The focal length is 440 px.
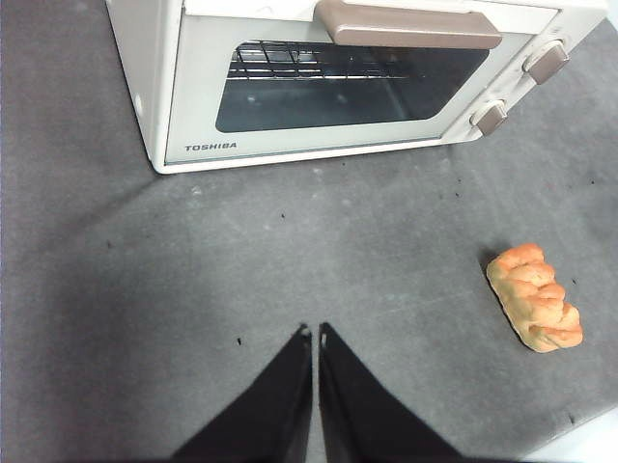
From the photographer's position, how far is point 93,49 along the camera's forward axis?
0.413m

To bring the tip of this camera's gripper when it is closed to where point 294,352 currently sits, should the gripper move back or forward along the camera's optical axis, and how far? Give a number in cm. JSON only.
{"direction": "back", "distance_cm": 3.4}

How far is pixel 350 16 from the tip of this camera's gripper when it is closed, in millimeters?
184

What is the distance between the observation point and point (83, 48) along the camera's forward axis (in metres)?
0.410

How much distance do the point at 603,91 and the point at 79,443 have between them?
0.885 m

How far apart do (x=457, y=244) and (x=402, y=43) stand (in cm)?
25.8

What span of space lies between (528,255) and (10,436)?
1.438 ft

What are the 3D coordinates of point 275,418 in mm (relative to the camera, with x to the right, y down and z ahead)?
(-7, 32, 74)

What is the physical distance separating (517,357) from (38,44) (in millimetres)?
530

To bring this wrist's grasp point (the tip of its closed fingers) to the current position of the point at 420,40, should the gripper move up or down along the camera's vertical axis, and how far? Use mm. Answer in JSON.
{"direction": "up", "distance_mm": 144}

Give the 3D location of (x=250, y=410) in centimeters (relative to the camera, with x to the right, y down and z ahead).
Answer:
(-1.1, 3.1, 7.7)

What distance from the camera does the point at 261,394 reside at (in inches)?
3.24

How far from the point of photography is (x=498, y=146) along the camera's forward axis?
1.881 feet

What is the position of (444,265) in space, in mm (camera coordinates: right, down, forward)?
(130, 34, 446)

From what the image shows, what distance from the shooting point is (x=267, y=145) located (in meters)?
0.369

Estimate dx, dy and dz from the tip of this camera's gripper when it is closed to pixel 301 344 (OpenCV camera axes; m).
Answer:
(-0.003, 0.000, -0.030)

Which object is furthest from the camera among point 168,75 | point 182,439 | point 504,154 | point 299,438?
point 504,154

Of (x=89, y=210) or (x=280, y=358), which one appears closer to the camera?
(x=280, y=358)

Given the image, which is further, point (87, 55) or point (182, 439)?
point (87, 55)

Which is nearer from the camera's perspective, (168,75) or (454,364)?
(168,75)

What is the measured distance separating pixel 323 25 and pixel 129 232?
213mm

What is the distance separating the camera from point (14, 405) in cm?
26.8

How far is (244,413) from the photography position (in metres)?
0.076

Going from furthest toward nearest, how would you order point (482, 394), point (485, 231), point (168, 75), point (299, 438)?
point (485, 231) > point (482, 394) > point (168, 75) > point (299, 438)

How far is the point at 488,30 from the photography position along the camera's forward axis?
0.295m

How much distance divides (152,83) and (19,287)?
0.165 metres

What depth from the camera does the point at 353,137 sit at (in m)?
0.415
